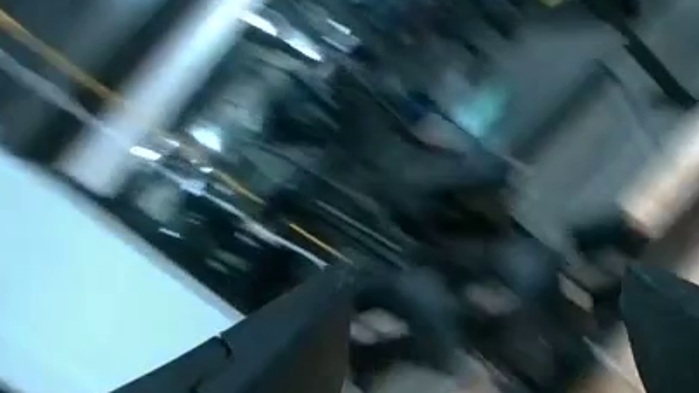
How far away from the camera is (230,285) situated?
3.647m

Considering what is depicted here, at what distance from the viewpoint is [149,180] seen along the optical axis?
138.24 inches

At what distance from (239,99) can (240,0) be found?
22.32 inches

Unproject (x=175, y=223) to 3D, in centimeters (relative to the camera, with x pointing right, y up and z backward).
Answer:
(-102.2, -15.9, -355.8)

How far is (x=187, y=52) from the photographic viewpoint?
3418 mm

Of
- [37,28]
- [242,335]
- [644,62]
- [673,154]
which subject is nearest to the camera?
[242,335]

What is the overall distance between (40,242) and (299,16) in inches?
74.82

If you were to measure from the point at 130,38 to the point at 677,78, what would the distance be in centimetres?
302.1

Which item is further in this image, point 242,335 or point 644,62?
point 644,62

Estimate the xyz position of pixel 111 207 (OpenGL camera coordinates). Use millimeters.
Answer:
(-1372, -64, -3533)

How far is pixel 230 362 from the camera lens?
0.225 feet

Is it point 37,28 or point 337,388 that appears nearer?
point 337,388

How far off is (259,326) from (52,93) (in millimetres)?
3718

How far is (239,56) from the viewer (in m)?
3.427

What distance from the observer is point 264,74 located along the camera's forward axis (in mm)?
3444

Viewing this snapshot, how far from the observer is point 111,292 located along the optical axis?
3375 mm

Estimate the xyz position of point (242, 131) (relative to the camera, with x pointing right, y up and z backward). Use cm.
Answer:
(-62.2, 38.9, -349.3)

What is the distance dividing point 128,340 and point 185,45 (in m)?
1.692

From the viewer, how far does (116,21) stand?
3.368 meters

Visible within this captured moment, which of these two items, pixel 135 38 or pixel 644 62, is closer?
pixel 644 62

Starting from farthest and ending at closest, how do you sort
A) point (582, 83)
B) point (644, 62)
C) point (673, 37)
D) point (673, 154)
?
point (673, 37) > point (644, 62) > point (582, 83) > point (673, 154)

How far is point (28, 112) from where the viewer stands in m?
3.419

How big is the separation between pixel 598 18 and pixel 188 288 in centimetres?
288.7
